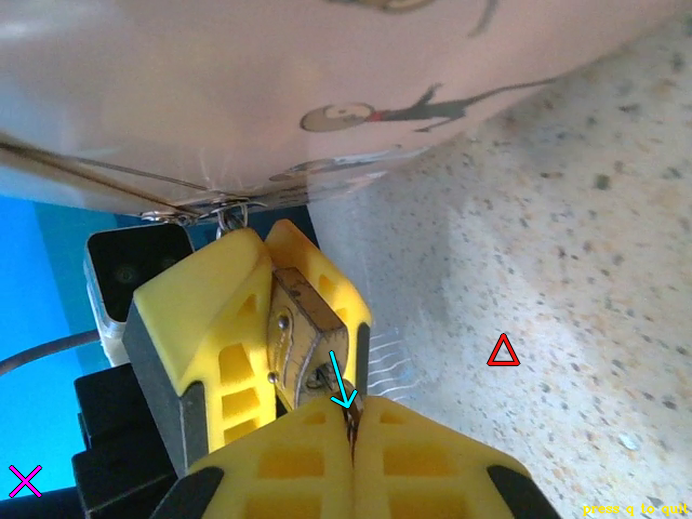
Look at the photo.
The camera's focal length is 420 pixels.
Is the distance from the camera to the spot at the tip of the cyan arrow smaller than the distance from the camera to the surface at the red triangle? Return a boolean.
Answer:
True
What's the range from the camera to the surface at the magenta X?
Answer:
62.9 centimeters
